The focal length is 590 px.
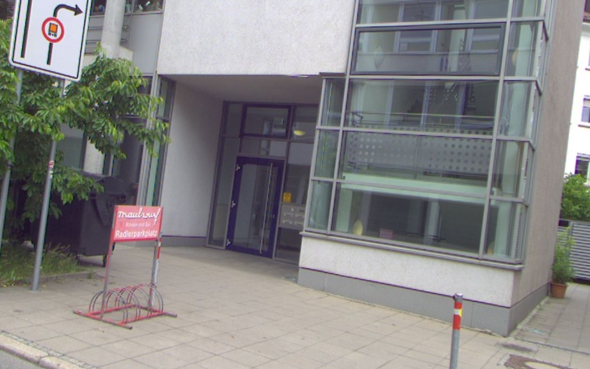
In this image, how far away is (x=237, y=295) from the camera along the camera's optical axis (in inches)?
348

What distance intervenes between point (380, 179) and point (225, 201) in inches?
233

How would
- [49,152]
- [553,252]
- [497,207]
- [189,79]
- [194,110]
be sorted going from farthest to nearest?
1. [553,252]
2. [194,110]
3. [189,79]
4. [497,207]
5. [49,152]

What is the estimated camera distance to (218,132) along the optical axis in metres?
14.7

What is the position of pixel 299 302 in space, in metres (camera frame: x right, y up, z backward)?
(0.05, -1.72, -9.08)

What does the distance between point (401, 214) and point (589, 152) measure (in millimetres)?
25148

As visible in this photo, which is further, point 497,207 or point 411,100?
point 411,100

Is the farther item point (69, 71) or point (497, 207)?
point (497, 207)

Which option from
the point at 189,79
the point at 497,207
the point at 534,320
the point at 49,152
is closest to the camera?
the point at 49,152

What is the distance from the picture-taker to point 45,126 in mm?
6536

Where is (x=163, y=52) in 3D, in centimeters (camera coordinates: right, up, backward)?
(-280, 269, -1238)

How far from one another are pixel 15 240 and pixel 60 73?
333cm

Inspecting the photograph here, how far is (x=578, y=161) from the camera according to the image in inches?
1588

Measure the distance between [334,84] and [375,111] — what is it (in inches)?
58.2

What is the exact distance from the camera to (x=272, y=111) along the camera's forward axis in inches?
582

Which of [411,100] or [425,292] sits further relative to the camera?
[411,100]

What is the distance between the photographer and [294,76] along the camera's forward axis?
11.0 meters

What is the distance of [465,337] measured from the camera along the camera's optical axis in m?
8.58

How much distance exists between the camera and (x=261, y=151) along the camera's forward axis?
16968 millimetres

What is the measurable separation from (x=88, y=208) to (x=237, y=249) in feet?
19.5

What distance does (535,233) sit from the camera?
11258 millimetres

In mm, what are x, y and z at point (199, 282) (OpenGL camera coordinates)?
(-1534, -1496, -9337)

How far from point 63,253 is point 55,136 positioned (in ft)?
8.83
